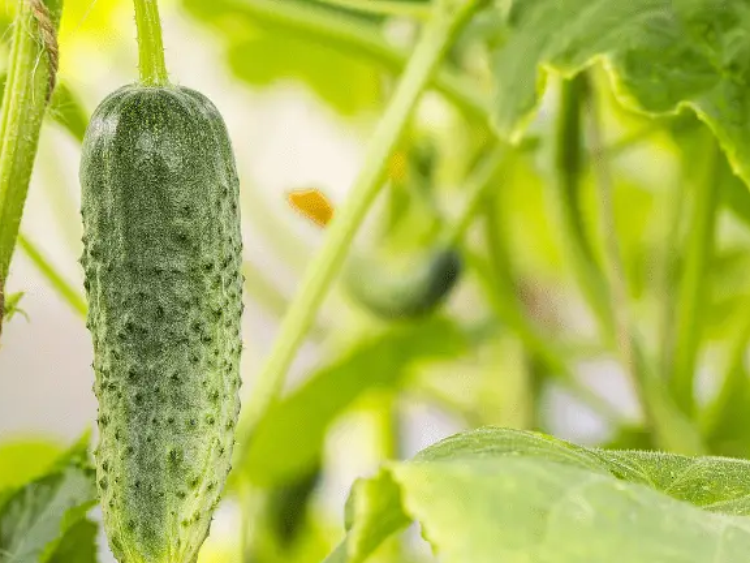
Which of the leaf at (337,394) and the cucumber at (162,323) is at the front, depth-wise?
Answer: cucumber
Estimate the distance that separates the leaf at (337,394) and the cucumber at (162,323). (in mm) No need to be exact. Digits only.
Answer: 254
